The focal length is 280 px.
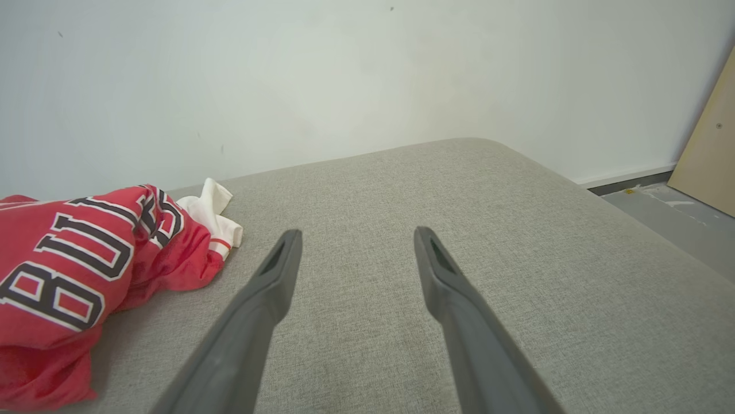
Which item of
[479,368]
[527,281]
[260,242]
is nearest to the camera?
[479,368]

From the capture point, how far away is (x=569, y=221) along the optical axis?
273 mm

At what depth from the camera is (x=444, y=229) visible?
10.69 inches

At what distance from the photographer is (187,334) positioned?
0.662 ft

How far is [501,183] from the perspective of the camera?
0.341 m

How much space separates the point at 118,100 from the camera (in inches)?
19.95

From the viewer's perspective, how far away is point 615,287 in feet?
0.679

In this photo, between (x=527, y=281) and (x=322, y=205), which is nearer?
(x=527, y=281)

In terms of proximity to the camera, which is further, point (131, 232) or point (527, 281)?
point (527, 281)

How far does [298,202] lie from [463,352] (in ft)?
0.965

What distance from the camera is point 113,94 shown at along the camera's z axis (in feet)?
1.641

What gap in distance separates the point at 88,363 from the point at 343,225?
215mm

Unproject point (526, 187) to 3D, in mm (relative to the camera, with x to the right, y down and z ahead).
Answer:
(187, -49, 330)

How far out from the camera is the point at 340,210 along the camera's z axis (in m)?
0.310

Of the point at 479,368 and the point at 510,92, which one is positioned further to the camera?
the point at 510,92

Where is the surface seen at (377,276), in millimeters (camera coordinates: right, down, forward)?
(7, 39, 231)

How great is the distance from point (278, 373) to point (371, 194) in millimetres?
214

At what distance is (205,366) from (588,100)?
2.973ft

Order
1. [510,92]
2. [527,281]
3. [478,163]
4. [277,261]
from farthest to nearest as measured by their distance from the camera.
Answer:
[510,92], [478,163], [527,281], [277,261]

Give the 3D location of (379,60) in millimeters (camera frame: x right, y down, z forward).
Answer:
(21, -334, 551)

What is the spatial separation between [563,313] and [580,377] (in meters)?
0.045

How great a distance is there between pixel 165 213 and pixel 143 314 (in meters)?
0.084

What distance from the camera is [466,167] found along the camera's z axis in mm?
387
